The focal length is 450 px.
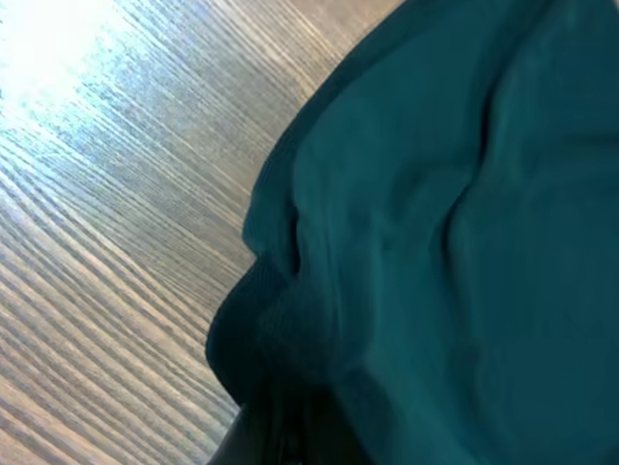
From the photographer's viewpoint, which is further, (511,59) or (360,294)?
(511,59)

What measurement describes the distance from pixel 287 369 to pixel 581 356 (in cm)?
22.6

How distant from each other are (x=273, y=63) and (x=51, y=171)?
12.5 cm

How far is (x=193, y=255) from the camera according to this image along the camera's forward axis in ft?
0.76

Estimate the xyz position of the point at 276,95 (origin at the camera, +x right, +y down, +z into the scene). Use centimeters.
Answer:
(-1.8, -7.4, 24.0)

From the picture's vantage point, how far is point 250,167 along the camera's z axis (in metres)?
0.24

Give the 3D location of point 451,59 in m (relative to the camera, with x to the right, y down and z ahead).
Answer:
(0.086, -0.105, 0.271)

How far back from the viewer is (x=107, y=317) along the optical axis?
0.22m

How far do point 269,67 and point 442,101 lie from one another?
0.11 m

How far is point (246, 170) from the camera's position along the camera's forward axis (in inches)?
9.33

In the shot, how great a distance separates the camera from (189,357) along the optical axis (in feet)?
0.76

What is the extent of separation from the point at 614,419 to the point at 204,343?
0.32 meters

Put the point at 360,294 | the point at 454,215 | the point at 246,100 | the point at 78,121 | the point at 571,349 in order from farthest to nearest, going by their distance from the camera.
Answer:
the point at 571,349
the point at 454,215
the point at 360,294
the point at 246,100
the point at 78,121

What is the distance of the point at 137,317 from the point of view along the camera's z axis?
223 millimetres

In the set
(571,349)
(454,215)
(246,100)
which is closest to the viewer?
(246,100)

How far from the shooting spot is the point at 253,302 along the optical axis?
24.0 cm

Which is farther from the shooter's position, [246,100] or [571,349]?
[571,349]

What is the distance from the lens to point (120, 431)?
223 mm

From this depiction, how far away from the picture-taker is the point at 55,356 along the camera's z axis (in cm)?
21.1

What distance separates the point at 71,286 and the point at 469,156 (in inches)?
9.33

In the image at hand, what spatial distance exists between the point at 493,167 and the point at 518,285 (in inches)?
3.22

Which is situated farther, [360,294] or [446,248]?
[446,248]

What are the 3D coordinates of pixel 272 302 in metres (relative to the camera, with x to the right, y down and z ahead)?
(-0.020, 0.038, 0.241)
